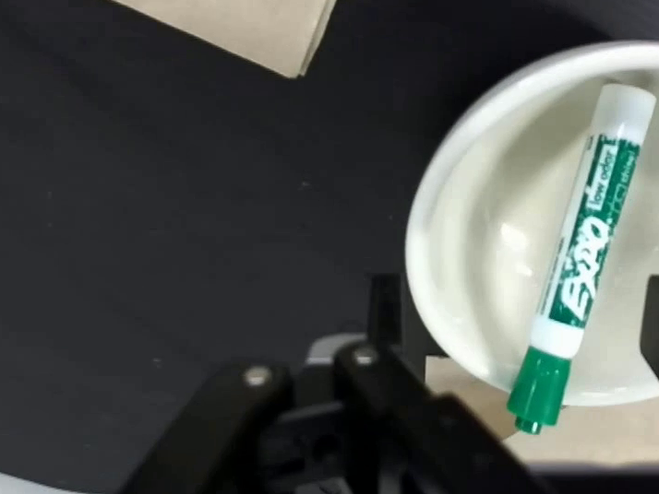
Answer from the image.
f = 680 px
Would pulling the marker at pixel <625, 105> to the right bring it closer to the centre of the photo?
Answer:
no
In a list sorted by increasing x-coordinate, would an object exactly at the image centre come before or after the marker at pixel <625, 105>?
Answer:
before
